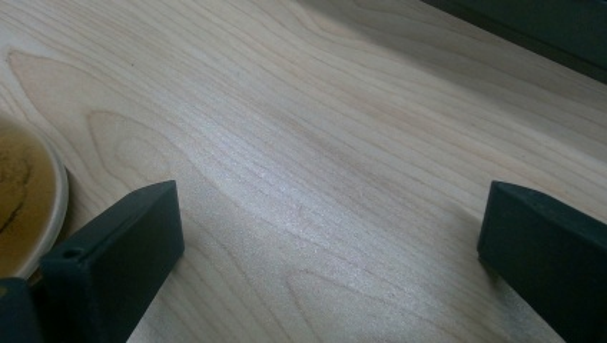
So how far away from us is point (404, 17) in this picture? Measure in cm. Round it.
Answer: 13 centimetres
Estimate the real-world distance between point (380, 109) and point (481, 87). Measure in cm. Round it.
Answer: 4 centimetres
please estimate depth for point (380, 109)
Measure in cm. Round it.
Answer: 11 centimetres
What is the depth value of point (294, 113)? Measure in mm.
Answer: 110 millimetres
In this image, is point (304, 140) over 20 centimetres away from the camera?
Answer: no
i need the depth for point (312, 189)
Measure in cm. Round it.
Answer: 10 centimetres
